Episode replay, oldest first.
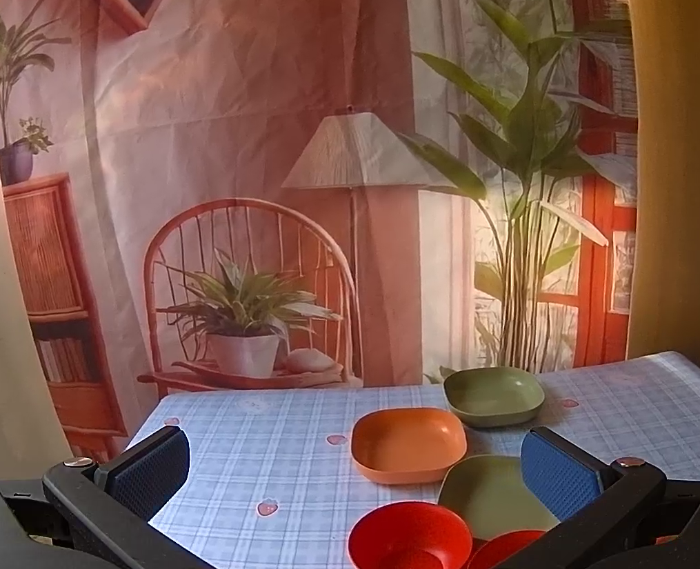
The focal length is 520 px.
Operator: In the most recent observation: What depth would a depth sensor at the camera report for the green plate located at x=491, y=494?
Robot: 533 millimeters.
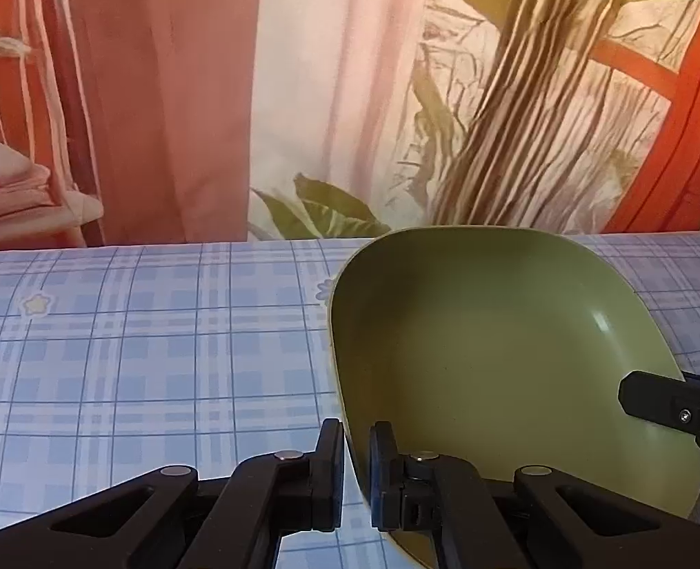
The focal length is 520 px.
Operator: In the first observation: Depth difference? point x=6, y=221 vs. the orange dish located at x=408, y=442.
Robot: 315 millimeters.
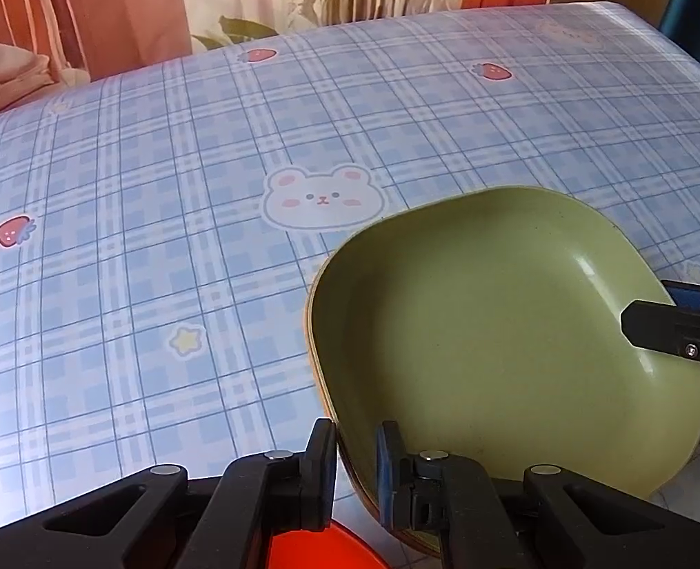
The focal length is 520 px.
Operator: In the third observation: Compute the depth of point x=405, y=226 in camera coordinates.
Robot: 207 millimeters.
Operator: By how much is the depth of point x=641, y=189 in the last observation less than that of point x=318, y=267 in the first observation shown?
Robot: 574 millimeters.
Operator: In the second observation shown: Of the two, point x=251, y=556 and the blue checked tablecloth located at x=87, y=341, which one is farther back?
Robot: The blue checked tablecloth located at x=87, y=341.
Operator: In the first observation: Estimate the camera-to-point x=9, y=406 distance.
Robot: 1029 millimeters.
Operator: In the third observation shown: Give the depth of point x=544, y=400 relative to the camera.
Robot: 188 millimeters.
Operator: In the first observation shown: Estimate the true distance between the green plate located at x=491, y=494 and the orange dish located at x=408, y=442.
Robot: 150 millimeters.
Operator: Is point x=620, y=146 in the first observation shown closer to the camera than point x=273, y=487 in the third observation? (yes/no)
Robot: No.
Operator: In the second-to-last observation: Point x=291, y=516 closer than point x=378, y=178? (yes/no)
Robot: Yes.
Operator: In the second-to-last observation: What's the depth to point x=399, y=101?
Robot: 300 millimeters.
